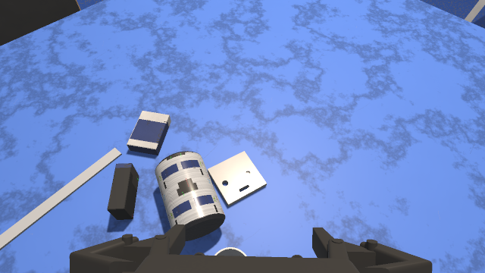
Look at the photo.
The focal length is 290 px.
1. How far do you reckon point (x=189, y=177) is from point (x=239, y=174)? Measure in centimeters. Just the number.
10.3
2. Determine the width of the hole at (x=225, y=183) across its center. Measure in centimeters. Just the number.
1.0
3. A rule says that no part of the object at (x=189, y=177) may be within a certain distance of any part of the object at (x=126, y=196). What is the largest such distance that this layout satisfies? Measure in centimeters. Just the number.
3.5
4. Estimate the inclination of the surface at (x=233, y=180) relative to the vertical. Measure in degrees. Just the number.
90
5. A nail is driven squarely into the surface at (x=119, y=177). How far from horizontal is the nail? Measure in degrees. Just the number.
90
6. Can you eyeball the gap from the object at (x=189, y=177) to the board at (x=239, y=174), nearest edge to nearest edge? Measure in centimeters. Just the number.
1.3
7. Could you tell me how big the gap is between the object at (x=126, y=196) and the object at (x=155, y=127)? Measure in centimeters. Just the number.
4.3
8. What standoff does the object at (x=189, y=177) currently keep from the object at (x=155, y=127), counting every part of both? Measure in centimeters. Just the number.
4.9
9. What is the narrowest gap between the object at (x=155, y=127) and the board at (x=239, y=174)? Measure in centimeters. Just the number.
9.1
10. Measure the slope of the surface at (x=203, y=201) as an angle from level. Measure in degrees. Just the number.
22
